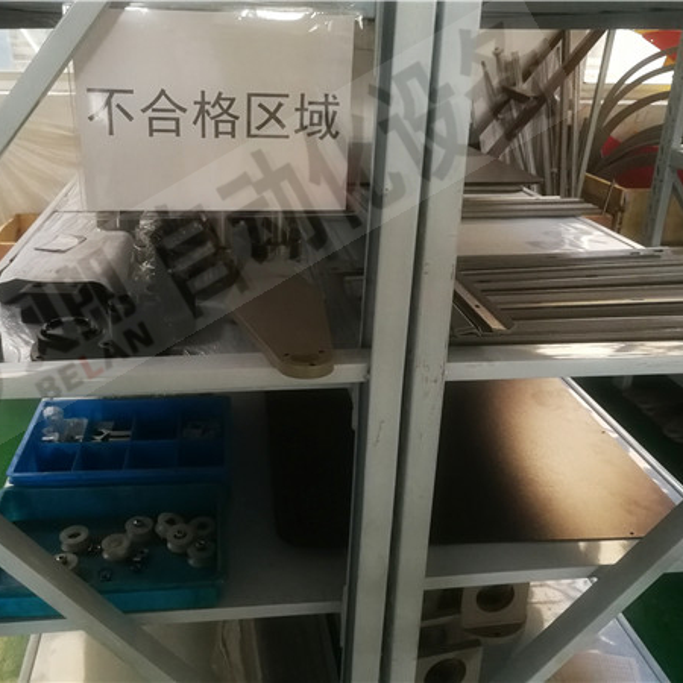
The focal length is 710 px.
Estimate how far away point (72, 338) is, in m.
0.91
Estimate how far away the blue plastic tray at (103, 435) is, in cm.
139.2
